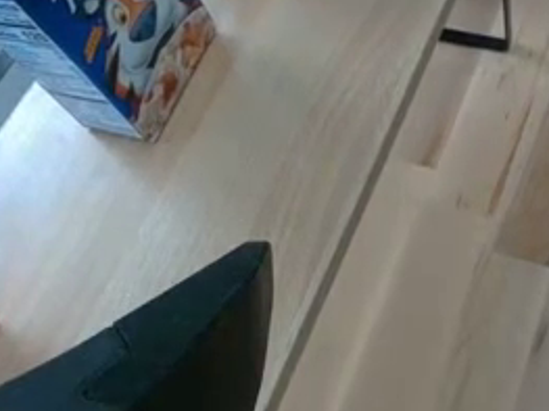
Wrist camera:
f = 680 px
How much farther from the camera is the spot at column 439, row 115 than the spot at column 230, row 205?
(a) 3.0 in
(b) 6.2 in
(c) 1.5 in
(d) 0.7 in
b
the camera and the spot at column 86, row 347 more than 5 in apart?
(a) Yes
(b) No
b
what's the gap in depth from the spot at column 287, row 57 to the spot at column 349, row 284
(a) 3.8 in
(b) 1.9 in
a
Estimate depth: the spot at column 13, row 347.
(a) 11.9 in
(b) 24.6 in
a
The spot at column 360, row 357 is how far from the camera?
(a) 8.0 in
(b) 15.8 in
b
